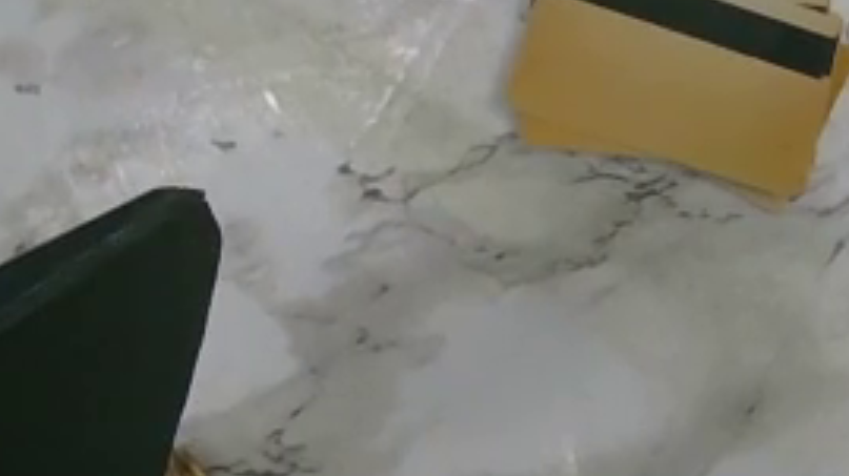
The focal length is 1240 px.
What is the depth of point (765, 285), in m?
0.359
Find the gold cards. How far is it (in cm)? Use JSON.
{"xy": [683, 70], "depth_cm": 35.2}
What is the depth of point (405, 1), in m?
0.348
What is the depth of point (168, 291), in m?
0.136
